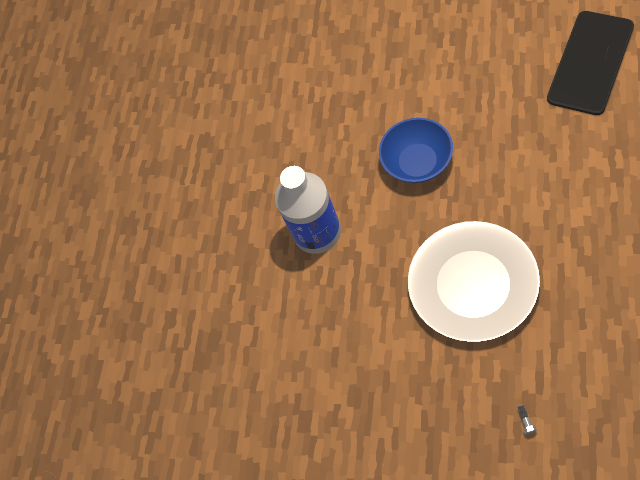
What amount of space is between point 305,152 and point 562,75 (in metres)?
0.358

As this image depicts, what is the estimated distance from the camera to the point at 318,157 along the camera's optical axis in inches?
46.48

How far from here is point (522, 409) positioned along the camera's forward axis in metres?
0.975

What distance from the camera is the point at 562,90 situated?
114.2 cm

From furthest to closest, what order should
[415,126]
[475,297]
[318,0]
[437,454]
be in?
[318,0], [415,126], [475,297], [437,454]

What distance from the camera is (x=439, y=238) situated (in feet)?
3.537

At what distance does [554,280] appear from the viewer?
104.2cm

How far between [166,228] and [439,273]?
0.377m

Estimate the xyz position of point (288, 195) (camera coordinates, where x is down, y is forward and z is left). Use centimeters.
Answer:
(-5.2, 101.6, 3.7)

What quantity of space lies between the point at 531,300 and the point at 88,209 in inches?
24.34

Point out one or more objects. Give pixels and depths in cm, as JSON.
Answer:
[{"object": "phone", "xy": [590, 62], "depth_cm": 115.2}, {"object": "bottle", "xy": [307, 210], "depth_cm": 102.3}]

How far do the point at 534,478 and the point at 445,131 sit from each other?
0.444m

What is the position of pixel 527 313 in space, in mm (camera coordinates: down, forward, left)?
(86, 1014, -243)

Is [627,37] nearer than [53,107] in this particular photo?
Yes

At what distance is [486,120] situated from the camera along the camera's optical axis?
115.4 cm

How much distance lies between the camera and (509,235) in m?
1.060

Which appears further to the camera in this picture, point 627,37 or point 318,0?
point 318,0

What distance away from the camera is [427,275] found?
3.496ft
